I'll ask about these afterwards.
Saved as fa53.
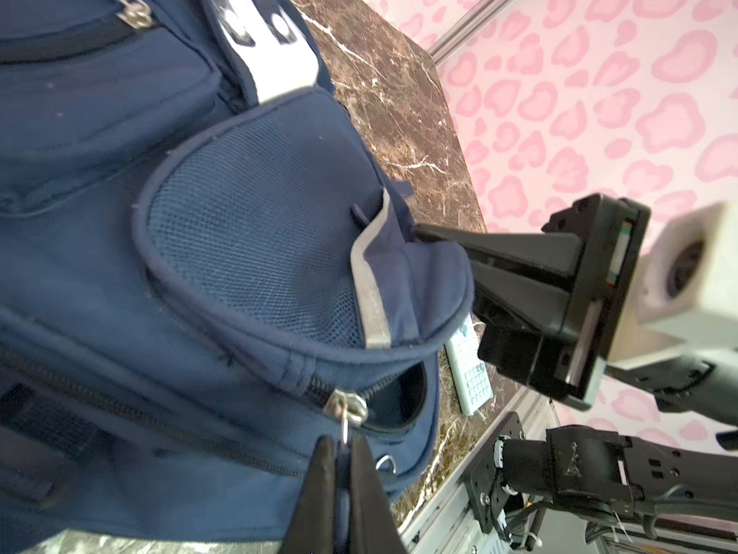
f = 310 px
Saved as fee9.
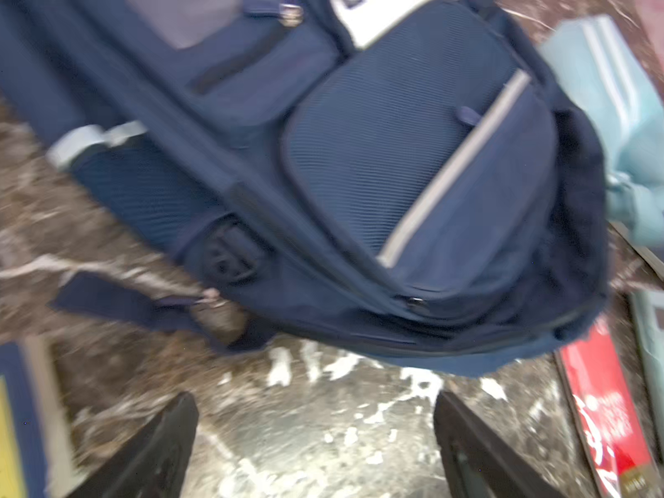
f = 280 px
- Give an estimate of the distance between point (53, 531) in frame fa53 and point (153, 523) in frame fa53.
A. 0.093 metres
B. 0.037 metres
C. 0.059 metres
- B
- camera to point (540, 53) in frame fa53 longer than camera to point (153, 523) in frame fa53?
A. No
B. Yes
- B
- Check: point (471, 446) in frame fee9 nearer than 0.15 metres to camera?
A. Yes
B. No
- A
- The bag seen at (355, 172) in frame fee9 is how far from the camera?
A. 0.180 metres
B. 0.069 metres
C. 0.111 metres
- A
